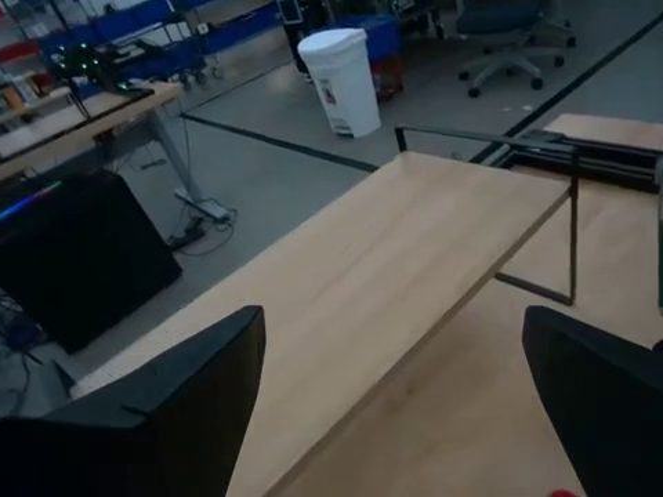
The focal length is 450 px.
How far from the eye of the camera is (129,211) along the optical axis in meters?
1.973

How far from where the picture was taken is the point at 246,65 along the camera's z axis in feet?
16.806

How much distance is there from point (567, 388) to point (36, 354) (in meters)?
2.416

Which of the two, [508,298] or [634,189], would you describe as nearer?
[508,298]

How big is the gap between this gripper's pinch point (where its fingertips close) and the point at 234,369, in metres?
0.041

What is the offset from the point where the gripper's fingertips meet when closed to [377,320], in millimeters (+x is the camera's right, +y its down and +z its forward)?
(17, 32, 213)

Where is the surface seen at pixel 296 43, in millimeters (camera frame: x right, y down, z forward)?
(-300, -1775, 3896)

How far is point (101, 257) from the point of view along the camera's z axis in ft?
6.386

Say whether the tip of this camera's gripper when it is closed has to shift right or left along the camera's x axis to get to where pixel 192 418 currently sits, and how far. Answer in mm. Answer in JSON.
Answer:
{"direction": "left", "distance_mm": 38}

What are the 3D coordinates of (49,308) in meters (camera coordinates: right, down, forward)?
(-1.138, 0.243, 1.856)

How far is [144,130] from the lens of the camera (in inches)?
97.96

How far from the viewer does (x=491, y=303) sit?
1.634ft

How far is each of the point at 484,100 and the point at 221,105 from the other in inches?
105.03

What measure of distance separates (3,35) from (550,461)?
5836mm

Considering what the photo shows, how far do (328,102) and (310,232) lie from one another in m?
2.692

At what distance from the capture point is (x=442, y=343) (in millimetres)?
476

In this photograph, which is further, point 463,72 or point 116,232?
point 463,72

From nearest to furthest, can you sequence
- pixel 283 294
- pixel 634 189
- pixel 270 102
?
pixel 283 294
pixel 634 189
pixel 270 102

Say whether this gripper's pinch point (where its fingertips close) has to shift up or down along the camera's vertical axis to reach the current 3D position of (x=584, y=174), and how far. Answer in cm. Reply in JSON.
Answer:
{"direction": "up", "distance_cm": 12.6}

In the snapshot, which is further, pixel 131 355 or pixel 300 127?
pixel 300 127

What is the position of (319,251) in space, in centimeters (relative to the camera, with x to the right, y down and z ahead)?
(-1.0, 0.3, 40.8)

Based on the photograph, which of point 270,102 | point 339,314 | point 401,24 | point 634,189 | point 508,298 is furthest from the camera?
point 270,102

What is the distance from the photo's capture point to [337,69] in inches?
106.85

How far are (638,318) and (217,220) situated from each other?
235.5 centimetres

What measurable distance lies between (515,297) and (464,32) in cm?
281.6

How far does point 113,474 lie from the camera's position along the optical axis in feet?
0.172

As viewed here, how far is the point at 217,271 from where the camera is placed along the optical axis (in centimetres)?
218.6
